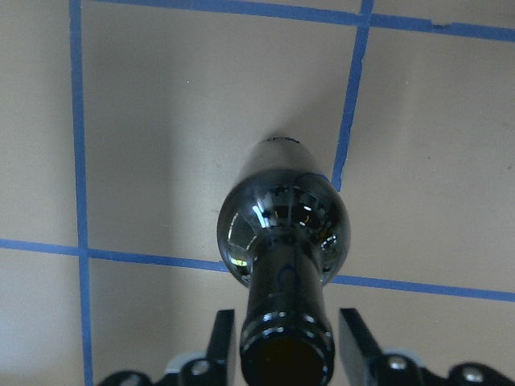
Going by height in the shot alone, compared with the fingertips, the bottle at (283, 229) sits higher.
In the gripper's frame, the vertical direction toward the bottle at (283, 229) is up.
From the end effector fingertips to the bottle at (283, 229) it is 4.5 centimeters.
